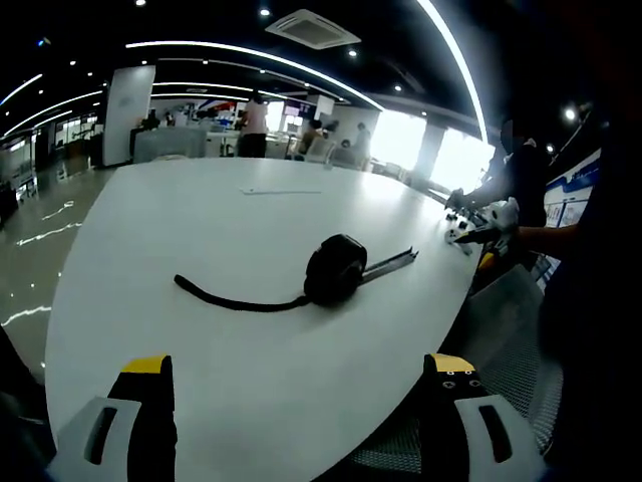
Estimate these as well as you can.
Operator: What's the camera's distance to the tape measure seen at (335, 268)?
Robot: 0.25 meters
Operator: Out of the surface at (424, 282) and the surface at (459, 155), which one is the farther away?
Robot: the surface at (459, 155)
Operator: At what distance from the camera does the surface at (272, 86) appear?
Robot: 4.92 meters
